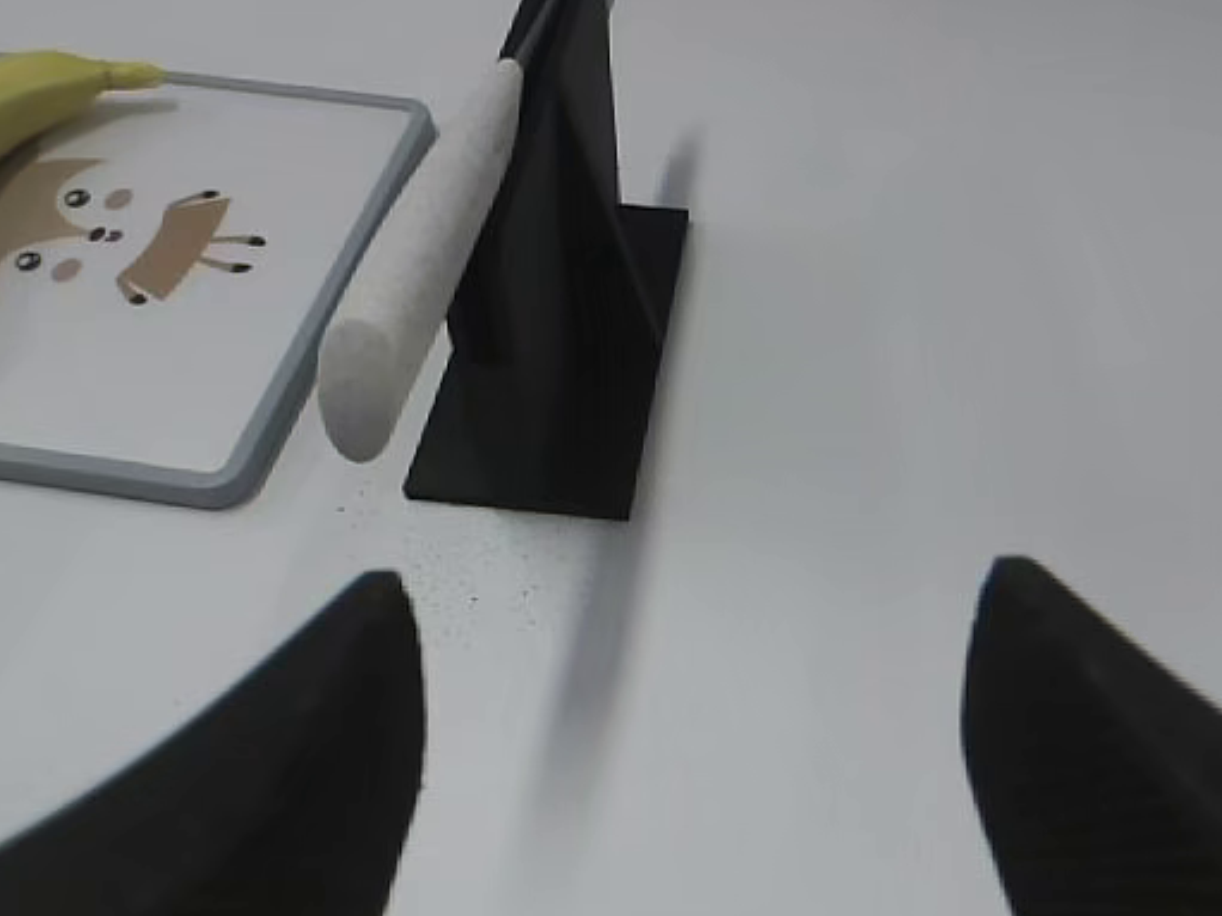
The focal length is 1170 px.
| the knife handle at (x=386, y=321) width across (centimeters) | 2.2 |
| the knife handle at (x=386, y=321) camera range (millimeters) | 256 |
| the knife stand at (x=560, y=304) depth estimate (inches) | 15.6 |
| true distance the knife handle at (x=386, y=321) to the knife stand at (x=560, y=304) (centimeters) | 14.3 |
